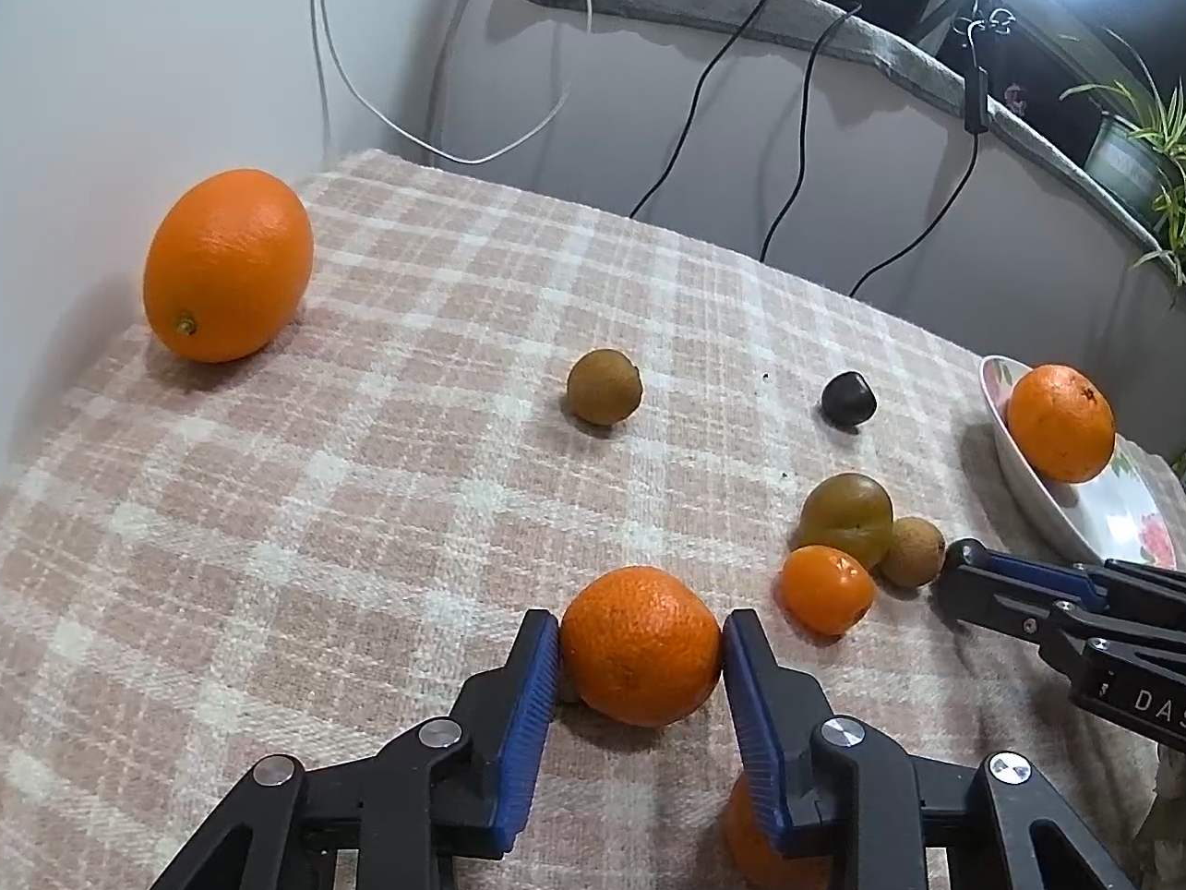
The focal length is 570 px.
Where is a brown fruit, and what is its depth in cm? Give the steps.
Position in the image: (604, 389)
Edge pixels: (576, 416), (630, 361)
Apparent size = √((630 - 576)² + (416 - 361)²) = 77 px
Actual size ≈ 2.5 cm
Depth = focal length · actual size / apparent size = 570 · 2.5 / 77 = 18.5 cm
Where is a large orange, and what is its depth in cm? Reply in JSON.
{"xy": [229, 264], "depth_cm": 13.0}
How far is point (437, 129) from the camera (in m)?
0.421
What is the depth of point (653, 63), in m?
0.381
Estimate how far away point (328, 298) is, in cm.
19.5
